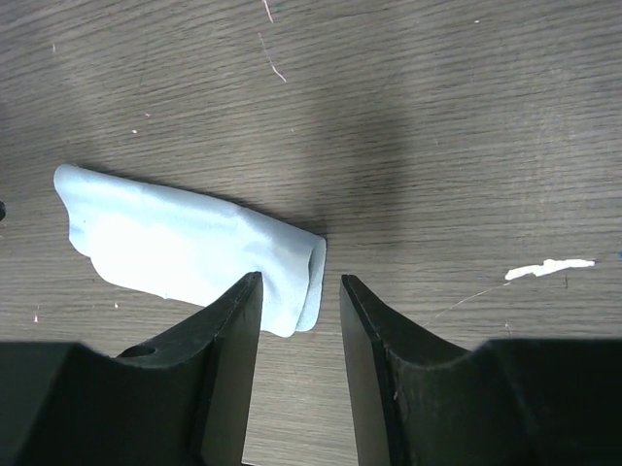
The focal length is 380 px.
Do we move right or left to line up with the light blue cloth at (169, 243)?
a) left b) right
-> a)
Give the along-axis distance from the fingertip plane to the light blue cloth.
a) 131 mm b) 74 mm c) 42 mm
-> c)
